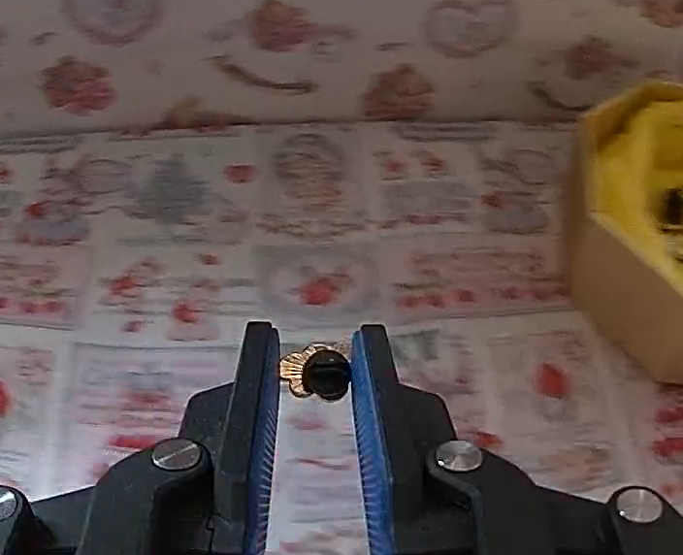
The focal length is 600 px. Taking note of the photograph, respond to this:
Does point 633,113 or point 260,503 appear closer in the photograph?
point 260,503

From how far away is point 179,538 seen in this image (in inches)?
2.85

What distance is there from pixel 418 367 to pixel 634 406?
0.245 feet

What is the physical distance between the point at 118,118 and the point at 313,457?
0.511ft

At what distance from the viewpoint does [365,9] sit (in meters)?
0.198

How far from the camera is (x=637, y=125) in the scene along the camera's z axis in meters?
0.216

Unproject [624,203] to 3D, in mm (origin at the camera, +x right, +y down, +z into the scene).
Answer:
(100, -23, 192)

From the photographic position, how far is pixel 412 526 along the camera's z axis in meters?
0.076

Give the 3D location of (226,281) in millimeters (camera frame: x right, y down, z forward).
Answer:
(-38, 2, 198)

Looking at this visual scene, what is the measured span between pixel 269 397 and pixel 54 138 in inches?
7.10

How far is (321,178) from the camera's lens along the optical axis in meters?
0.226

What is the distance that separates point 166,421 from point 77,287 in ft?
0.191

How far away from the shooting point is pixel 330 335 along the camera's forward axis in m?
0.191

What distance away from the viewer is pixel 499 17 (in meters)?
0.206

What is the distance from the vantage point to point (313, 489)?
16.3 cm

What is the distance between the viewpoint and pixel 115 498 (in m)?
0.072

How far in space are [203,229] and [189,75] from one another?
6.2cm

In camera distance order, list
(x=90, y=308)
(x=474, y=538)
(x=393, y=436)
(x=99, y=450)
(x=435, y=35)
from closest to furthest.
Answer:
(x=474, y=538), (x=393, y=436), (x=99, y=450), (x=90, y=308), (x=435, y=35)

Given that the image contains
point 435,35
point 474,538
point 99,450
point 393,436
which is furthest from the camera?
point 435,35

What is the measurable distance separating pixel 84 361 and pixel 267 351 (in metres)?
0.092

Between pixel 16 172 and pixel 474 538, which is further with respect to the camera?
pixel 16 172

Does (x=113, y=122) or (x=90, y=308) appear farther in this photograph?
(x=113, y=122)

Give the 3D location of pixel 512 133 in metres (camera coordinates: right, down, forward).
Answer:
(0.075, -0.061, 0.246)
